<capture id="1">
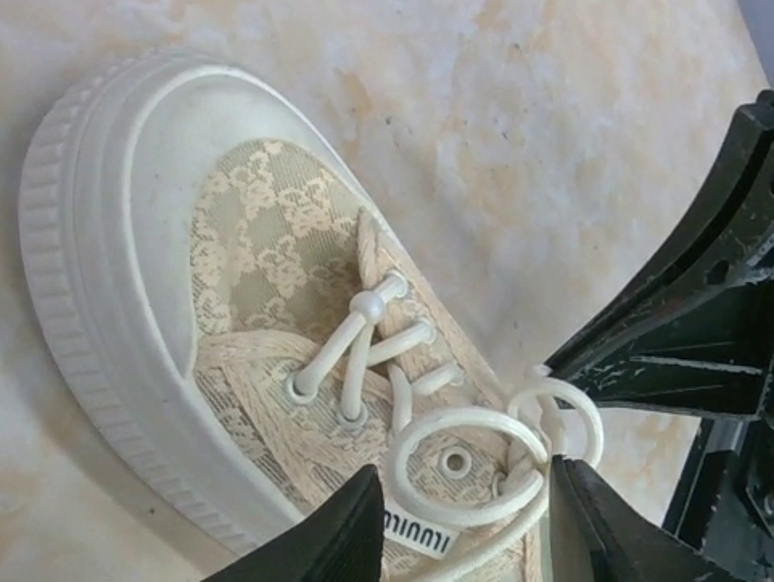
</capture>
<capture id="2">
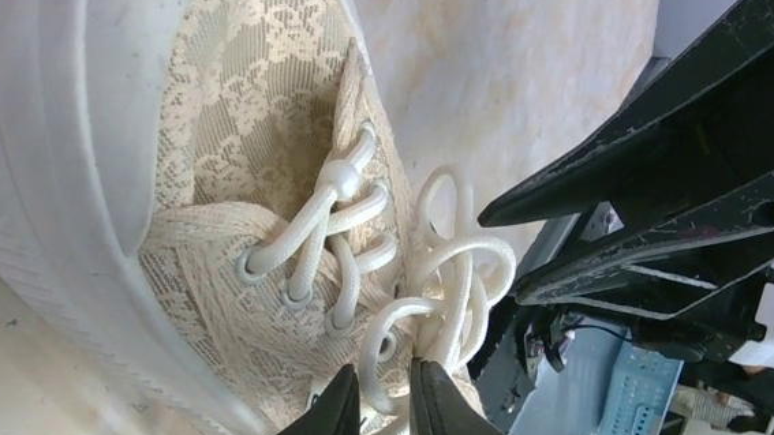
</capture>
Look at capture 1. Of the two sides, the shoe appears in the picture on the left.
